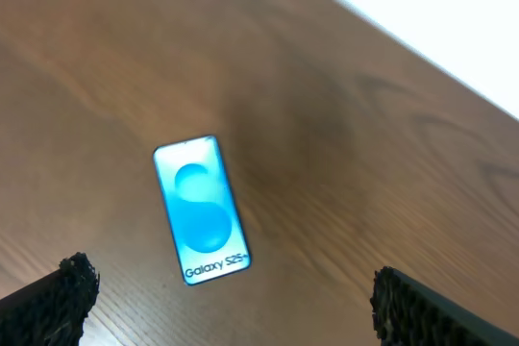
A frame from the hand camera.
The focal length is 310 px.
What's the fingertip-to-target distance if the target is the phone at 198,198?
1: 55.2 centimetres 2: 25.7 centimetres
2
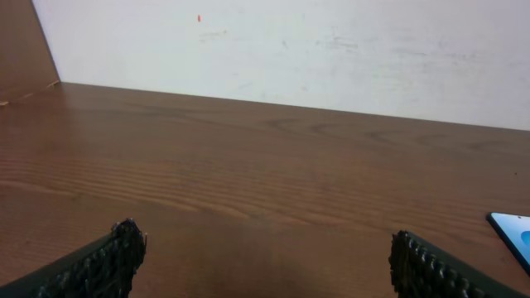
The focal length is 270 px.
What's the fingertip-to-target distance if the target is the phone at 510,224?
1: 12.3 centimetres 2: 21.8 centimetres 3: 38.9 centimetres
3
